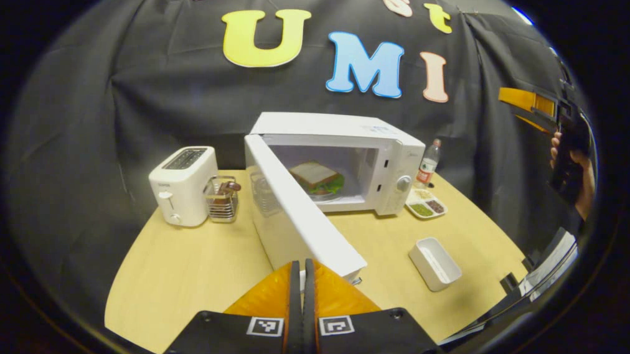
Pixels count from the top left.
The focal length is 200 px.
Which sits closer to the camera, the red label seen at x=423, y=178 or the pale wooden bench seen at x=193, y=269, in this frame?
the pale wooden bench
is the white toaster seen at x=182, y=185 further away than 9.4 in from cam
yes
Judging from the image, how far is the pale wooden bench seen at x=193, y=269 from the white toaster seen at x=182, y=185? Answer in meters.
0.233 m
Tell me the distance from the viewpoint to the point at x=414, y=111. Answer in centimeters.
80.6 cm
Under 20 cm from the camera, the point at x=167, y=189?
no
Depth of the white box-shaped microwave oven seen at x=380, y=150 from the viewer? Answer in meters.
0.497 m
